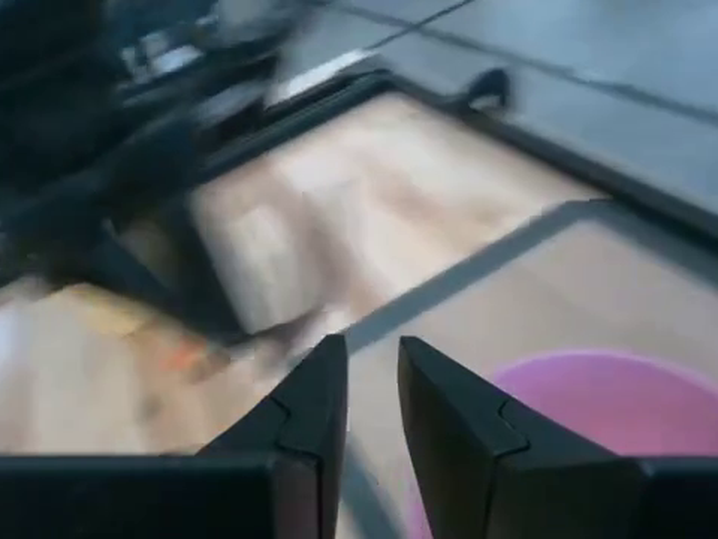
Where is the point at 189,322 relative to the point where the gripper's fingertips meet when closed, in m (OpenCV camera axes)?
(-0.056, -0.003, 0.039)

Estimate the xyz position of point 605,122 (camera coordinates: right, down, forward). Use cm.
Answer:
(91.6, -55.0, 188.0)

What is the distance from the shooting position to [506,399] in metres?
0.077

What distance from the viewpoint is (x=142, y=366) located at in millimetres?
396

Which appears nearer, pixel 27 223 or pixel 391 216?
pixel 27 223

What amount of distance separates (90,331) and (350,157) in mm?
323

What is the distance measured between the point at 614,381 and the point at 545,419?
18.3cm

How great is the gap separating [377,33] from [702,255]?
3132 mm

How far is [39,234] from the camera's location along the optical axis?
133mm

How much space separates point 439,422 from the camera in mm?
79

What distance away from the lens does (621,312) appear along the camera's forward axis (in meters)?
0.329

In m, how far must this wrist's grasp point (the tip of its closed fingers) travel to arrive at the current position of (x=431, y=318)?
0.256

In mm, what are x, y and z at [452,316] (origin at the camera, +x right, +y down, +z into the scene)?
(67, 34, 357)

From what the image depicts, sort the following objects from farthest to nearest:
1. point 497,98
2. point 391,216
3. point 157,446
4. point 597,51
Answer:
point 597,51, point 497,98, point 391,216, point 157,446

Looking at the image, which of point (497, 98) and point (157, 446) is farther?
point (497, 98)

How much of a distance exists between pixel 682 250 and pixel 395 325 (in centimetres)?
20.5

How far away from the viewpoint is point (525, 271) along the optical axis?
1.220 feet

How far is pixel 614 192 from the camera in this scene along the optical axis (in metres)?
0.398

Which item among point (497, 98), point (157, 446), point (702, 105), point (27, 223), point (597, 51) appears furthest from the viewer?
point (597, 51)

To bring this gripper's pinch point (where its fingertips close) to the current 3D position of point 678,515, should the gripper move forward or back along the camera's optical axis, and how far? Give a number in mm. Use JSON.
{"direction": "back", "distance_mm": 71}

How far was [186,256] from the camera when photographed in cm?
15.3

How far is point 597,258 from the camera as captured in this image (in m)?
0.365

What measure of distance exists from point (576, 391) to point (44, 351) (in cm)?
44.9

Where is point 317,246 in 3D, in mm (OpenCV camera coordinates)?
(-39, -21, 453)

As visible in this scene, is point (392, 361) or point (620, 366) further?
point (392, 361)

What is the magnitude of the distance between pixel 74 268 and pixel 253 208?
15.36 inches

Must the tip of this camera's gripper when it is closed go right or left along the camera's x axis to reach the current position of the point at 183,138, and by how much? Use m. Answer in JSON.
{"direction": "left", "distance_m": 0.063}
